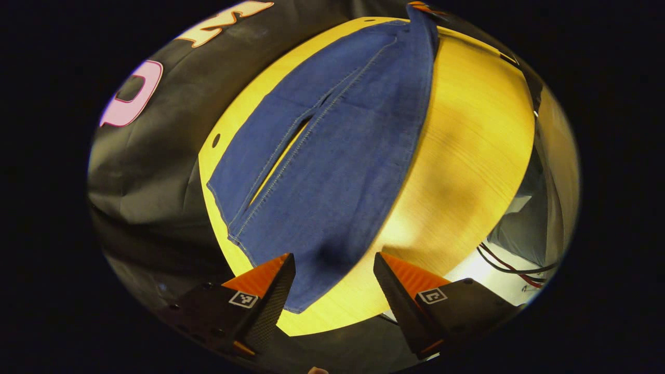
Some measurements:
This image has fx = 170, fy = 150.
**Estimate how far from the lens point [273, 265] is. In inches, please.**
4.3 inches.

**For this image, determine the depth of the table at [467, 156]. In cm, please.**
10.8 centimetres.

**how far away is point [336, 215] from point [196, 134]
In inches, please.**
23.5 inches.

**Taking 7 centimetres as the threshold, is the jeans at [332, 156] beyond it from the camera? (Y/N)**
Y.

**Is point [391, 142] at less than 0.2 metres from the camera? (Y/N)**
Y.

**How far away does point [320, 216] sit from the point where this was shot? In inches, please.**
6.3 inches.

